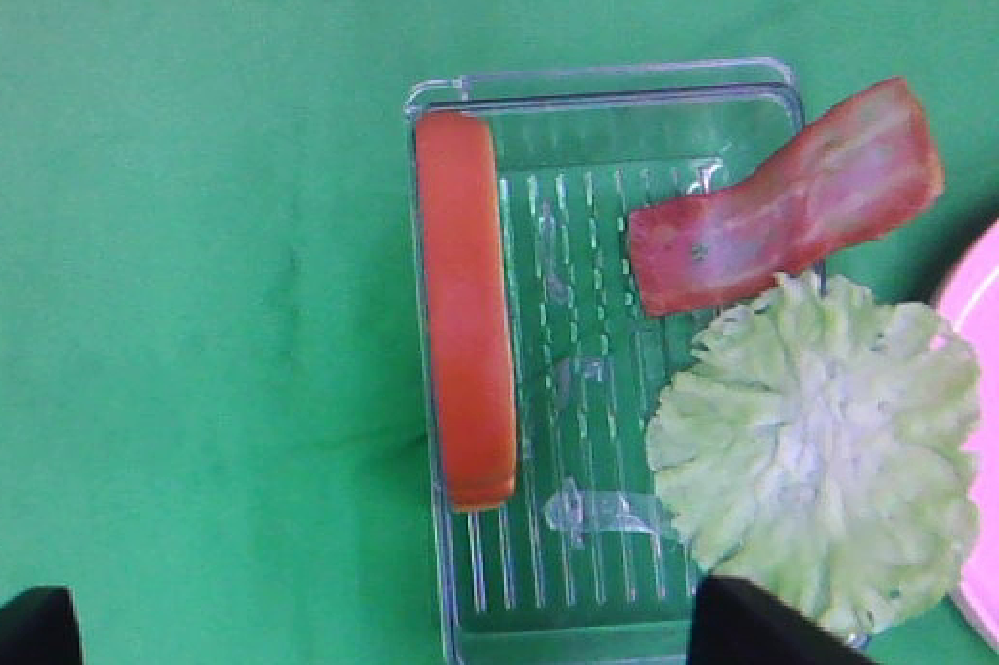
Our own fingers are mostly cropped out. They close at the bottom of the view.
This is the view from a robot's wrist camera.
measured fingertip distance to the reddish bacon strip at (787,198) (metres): 0.263
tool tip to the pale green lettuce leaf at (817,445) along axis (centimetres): 18.2
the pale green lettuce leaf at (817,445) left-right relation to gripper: right
